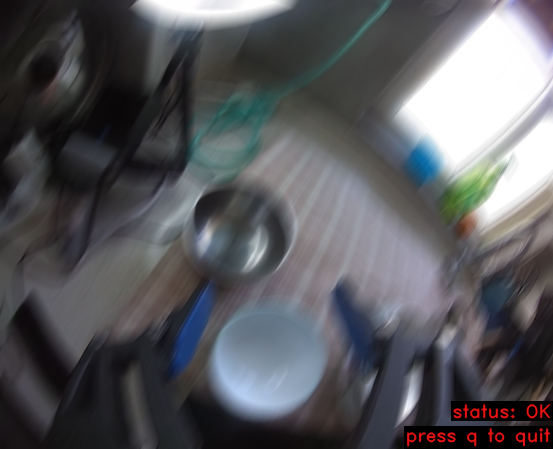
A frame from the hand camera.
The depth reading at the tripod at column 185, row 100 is 0.237 m.
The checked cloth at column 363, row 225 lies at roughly 0.365 m from the camera.
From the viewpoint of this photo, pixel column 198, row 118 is 0.365 m away.
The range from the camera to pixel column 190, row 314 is 0.086 m.
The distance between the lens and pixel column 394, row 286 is 0.334 m.
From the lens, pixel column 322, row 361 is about 0.178 m away.
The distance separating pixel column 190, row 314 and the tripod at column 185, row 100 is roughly 0.277 m.
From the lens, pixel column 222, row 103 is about 0.407 m away.
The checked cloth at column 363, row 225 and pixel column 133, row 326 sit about 0.382 m from each other.
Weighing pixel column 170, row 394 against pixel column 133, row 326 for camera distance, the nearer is pixel column 170, row 394.
